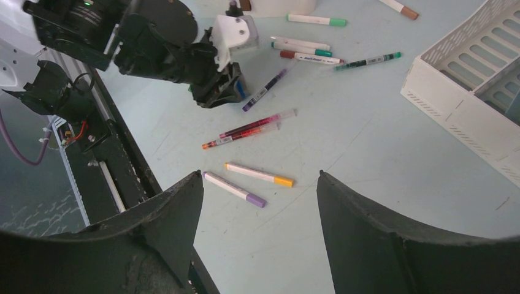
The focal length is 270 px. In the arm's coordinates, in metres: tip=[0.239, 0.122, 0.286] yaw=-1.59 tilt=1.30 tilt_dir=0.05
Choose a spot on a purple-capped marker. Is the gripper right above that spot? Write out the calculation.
Purple-capped marker: at (249, 197)
Spot straight below the gripper: (302, 227)
Error right in the image ~ -0.081 m
Error up in the image ~ 0.048 m
Image right, in the arm's axes = (cos(yaw), sin(yaw)) = (cos(-1.59), sin(-1.59)) = (-0.019, -1.000)
Image up, in the arm's axes = (-sin(yaw), cos(yaw)) = (1.000, -0.019)
Move = error right * image right + error up * image up = -0.081 * (-0.019, -1.000) + 0.048 * (1.000, -0.019) = (0.050, 0.080) m
Goal = tip + move = (0.239, 0.122) + (0.050, 0.080) = (0.289, 0.202) m
Distance to move = sqrt(0.050**2 + 0.080**2) = 0.094 m
Lined up (within 0.02 m)? 0.094 >= 0.02, so no
